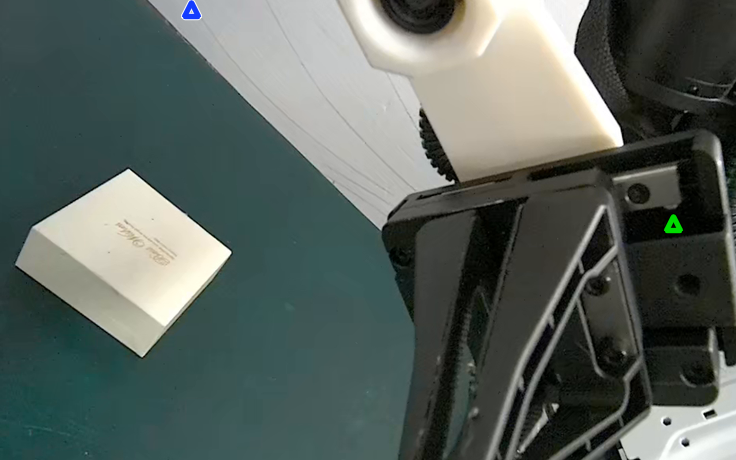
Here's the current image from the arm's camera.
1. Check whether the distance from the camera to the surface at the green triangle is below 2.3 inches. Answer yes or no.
No.
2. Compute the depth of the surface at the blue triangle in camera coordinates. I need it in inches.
27.0
